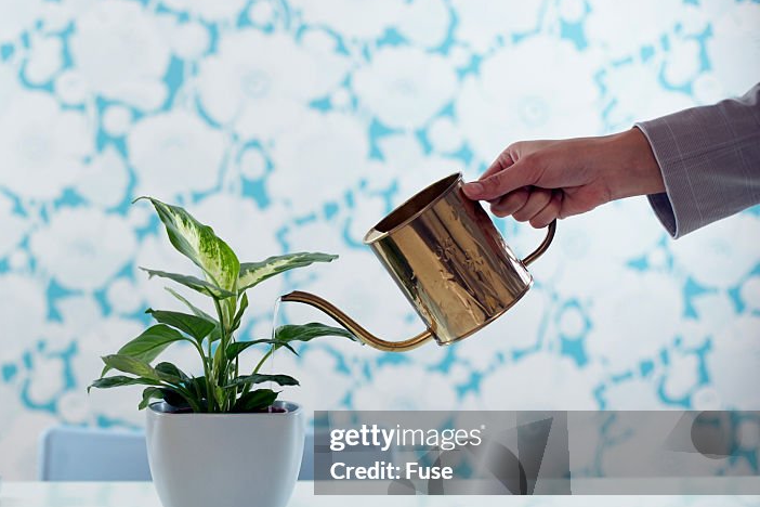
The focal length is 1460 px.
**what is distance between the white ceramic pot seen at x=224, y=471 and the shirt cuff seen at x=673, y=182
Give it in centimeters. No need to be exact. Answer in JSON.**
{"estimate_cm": 53}

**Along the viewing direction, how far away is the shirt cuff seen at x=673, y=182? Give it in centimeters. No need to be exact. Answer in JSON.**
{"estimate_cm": 141}

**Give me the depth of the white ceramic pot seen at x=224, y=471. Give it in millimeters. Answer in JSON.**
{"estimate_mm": 1256}

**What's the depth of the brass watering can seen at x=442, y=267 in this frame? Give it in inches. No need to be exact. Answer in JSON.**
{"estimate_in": 50}

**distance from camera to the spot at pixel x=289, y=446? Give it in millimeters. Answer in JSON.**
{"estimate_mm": 1273}

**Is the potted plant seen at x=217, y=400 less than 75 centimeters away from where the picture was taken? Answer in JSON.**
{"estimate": false}

